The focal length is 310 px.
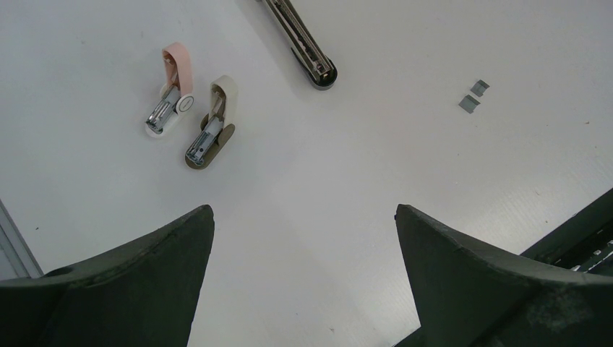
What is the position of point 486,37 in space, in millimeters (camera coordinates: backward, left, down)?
(-349, -201, -157)

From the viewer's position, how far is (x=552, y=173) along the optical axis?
1.088 feet

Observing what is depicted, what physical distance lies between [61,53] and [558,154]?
57.7 cm

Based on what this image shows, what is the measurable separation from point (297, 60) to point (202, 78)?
11.2 centimetres

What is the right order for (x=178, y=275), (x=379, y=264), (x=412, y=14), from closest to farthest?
(x=178, y=275), (x=379, y=264), (x=412, y=14)

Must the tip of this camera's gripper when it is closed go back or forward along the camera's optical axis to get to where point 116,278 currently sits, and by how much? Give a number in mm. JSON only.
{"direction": "back", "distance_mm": 76}

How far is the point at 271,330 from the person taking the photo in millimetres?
328

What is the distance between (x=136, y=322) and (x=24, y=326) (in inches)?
1.25

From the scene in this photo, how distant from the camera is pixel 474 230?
330mm

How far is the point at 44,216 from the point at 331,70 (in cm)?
36.0

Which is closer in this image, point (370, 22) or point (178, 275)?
point (178, 275)

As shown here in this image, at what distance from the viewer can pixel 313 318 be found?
32.8 centimetres

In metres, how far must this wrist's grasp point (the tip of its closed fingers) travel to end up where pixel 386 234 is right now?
0.207

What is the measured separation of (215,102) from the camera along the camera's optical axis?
0.313 metres

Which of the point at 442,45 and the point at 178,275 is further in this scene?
the point at 442,45

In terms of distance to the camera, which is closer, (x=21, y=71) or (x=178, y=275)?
(x=178, y=275)

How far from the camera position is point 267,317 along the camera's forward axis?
330mm

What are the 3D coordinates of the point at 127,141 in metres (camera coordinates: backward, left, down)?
(-0.354, 0.207, -0.040)

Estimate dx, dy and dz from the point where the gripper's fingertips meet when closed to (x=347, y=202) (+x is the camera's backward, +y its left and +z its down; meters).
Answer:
(-0.188, -0.043, 0.011)

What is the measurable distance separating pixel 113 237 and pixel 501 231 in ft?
1.386

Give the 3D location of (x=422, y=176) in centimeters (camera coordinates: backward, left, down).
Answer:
(-33.7, -12.3, 0.0)

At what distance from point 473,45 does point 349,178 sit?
205mm

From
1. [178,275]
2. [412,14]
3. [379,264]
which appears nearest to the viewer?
[178,275]

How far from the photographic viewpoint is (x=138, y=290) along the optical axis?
0.273 ft

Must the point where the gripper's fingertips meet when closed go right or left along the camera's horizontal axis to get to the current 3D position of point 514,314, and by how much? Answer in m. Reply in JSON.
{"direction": "right", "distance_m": 0.045}

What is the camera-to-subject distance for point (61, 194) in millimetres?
351

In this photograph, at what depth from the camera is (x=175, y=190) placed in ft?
1.137
